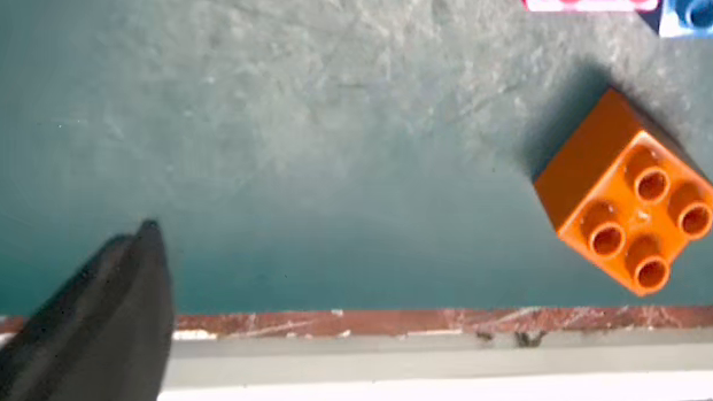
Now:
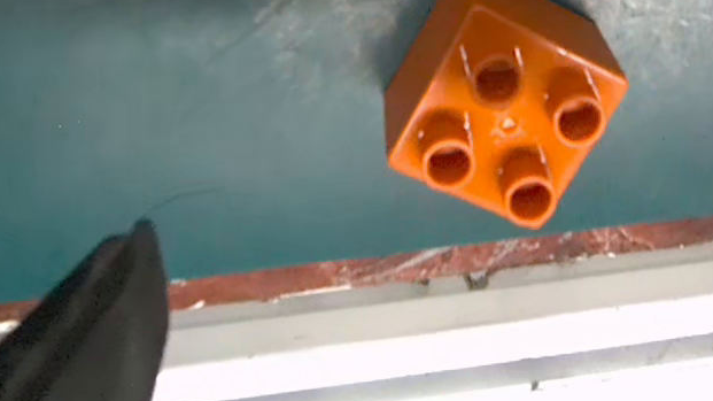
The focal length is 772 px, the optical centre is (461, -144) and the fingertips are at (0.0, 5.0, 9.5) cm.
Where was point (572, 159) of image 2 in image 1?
[677, 247]
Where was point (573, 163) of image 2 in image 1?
[676, 250]
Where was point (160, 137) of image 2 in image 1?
[366, 191]
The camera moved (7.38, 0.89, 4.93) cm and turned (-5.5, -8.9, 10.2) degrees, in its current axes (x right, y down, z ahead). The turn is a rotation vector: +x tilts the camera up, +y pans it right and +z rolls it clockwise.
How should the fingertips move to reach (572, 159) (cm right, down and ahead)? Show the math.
In image 1: (677, 247)
Lens distortion: small
Without the rotation = (677, 247) rotated by (5.5, 8.9, -10.2) degrees = (863, 124)
Parallax in x = 863 − 572 = 291 px
Pixels from centre = 863 − 461 = 402 px
Depth = (focal length × move right − pixels from centre × move ahead) ÷ parallax = (772 × 7.38 − 402 × 4.93) ÷ 291 = (5697.36 − 1981.86) ÷ 291 = 3715.5 ÷ 291 = 12.8 cm
Right of the camera ≈ 1.8 cm
Down from the camera ≈ 4.7 cm
From the fingertips = (right, down, depth) − fingertips = (1.8, 4.7, 12.8) − (0.0, 5.0, 9.5) = (1.8, -0.3, 3.3) cm
If I closed now, would that point be between the fingertips? no
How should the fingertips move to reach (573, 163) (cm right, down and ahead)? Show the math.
In image 1: (676, 250)
Lens distortion: small
Without the rotation = (676, 250) rotated by (5.5, 8.9, -10.2) degrees = (863, 127)
Parallax in x = 863 − 573 = 290 px
Pixels from centre = 863 − 461 = 402 px
Depth = (focal length × move right − pixels from centre × move ahead) ÷ parallax = (772 × 7.38 − 402 × 4.93) ÷ 290 = (5697.36 − 1981.86) ÷ 290 = 3715.5 ÷ 290 = 12.8 cm
Right of the camera ≈ 1.9 cm
Down from the camera ≈ 4.8 cm
From the fingertips = (right, down, depth) − fingertips = (1.9, 4.8, 12.8) − (0.0, 5.0, 9.5) = (1.9, -0.2, 3.3) cm
If I closed now, would that point be between the fingertips? no
